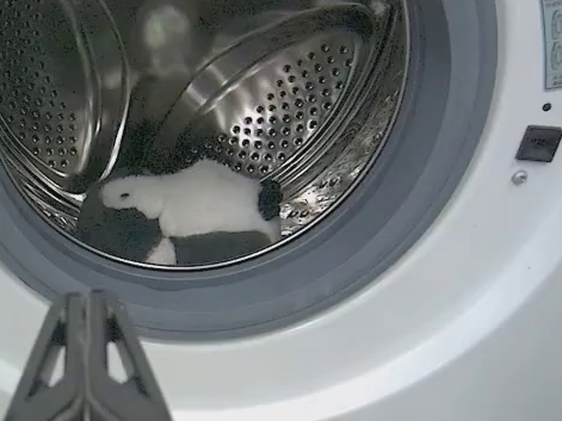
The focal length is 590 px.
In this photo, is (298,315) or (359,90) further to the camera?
(359,90)

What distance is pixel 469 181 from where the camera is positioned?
1.404 ft

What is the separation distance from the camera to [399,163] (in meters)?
0.44

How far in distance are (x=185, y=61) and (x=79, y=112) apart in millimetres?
145

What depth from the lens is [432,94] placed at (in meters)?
0.41

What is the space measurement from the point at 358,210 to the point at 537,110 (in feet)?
0.40

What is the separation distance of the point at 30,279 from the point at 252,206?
0.900 ft

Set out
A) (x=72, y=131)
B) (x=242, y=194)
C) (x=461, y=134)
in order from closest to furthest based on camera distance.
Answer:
(x=461, y=134) → (x=242, y=194) → (x=72, y=131)

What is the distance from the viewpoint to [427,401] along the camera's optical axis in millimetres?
473

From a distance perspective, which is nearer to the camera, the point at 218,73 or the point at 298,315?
the point at 298,315

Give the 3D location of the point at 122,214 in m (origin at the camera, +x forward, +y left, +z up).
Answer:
(0.588, 0.159, -0.002)

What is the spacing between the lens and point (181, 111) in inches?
29.56

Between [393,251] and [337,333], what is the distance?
73 millimetres

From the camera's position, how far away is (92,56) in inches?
27.48

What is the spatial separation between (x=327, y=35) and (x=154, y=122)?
22.6 cm

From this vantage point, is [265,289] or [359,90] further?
[359,90]

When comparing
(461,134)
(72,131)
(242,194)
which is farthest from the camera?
(72,131)

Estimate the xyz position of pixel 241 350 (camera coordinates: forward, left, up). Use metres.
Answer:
(0.448, 0.029, -0.105)

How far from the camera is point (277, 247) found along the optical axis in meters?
0.51

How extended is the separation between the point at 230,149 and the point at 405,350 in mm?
382

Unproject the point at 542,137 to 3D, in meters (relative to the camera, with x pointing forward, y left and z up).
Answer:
(0.421, -0.150, 0.042)

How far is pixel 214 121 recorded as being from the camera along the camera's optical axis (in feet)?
2.50

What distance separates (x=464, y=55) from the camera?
1.267 feet
